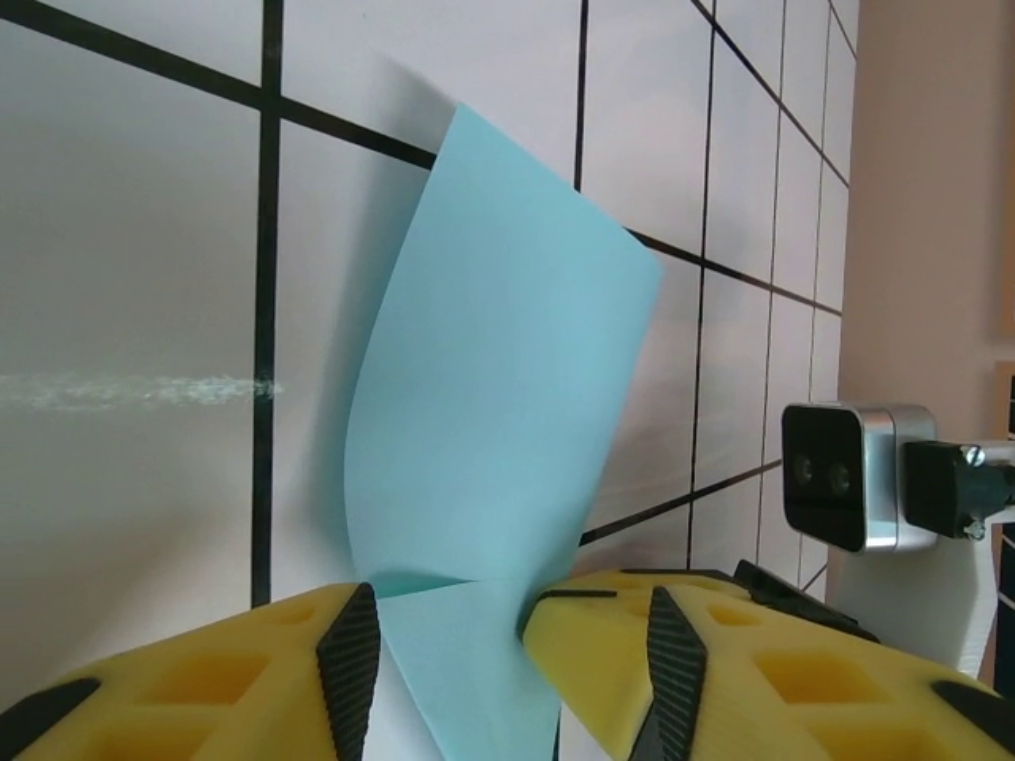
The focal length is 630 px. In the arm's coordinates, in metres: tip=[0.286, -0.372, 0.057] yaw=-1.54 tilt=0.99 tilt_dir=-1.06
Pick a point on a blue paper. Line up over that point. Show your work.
Blue paper: at (513, 321)
Going straight down, the gripper lands at: (317, 551)
Gap right in the picture ≈ 0.060 m
Gap up in the picture ≈ 0.046 m
Picture right, in the arm's axes = (cos(yaw), sin(yaw)) = (cos(-1.54), sin(-1.54)) = (0.031, -1.000)
Picture up, in the arm's axes = (-sin(yaw), cos(yaw)) = (1.000, 0.031)
Move = gap right × picture right + gap up × picture up = 0.060 × (0.031, -1.000) + 0.046 × (1.000, 0.031) = (0.048, -0.059) m
Target = tip + move = (0.286, -0.372) + (0.048, -0.059) = (0.334, -0.431) m
Distance to move = √(0.048² + (-0.059)²) = 0.076 m
Lined up already (within 0.02 m)? 0.076 ≥ 0.02, so no
